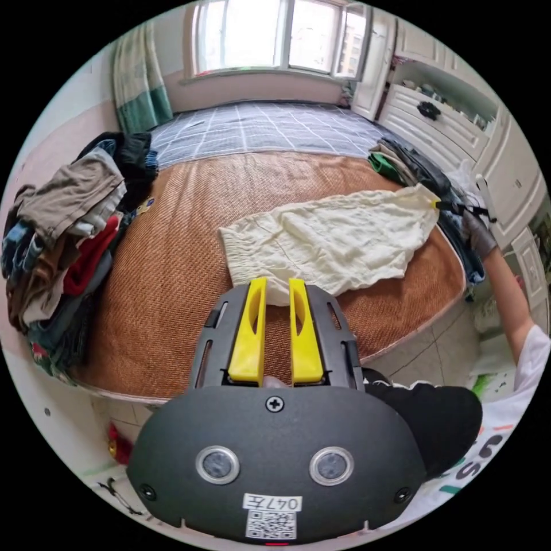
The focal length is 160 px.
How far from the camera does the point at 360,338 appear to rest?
0.501m

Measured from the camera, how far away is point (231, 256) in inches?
21.86

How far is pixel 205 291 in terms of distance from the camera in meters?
0.531

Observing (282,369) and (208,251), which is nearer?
(282,369)

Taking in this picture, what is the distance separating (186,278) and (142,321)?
239 millimetres

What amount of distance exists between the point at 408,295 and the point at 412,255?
25.2 cm

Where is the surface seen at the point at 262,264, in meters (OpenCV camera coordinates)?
(-0.053, -0.058, 0.554)

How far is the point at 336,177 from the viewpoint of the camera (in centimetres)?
96.4

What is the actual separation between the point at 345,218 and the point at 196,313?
772mm

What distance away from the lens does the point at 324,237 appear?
2.144ft

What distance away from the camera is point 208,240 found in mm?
633

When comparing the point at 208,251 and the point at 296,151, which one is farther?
the point at 296,151

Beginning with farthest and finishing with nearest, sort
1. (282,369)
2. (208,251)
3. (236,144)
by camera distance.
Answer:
(236,144), (208,251), (282,369)

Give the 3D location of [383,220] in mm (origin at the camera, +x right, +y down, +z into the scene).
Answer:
(616, -352, 793)

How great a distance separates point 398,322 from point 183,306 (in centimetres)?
82.8

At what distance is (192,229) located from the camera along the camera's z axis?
65.3 centimetres

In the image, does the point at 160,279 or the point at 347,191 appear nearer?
the point at 160,279

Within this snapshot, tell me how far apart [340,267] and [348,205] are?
1.451ft

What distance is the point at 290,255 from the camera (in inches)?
23.15

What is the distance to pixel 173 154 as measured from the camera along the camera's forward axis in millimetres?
987

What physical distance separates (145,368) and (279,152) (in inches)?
60.51

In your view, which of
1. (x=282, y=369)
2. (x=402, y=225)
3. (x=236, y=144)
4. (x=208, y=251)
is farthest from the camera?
(x=236, y=144)

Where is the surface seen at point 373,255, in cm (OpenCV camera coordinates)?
(42.2, -11.2, 64.5)
